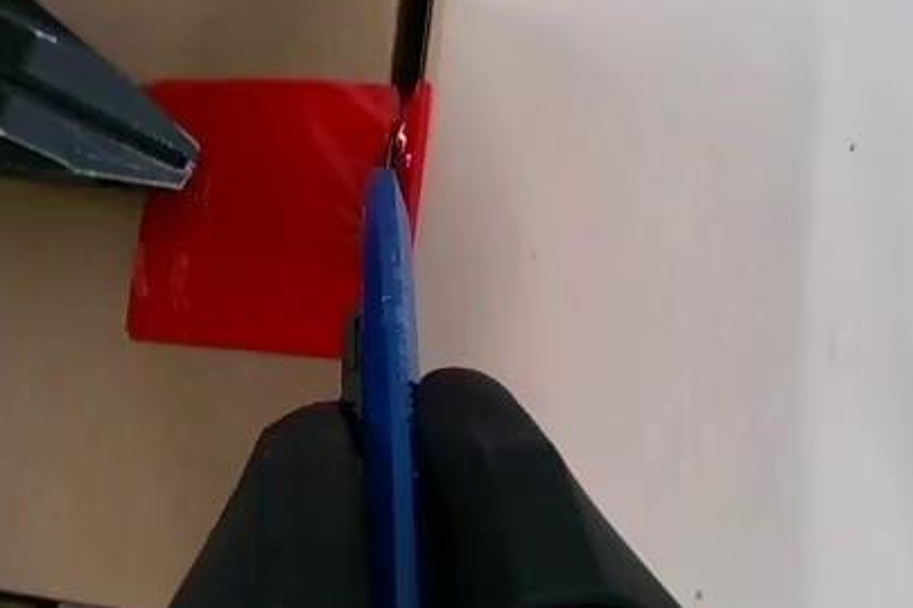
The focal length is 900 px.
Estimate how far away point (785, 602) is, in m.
0.173
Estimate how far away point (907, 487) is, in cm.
17.3
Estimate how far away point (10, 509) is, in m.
0.132
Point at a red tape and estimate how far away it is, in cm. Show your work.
Location: (270, 218)
Endpoints: (267, 351), (292, 78)
Apparent size = √((292 − 267)² + (351 − 78)²) = 274 px
Actual size ≈ 4.1 cm
Depth = focal length × actual size / apparent size = 900 × 4.1 / 274 = 13.5 cm
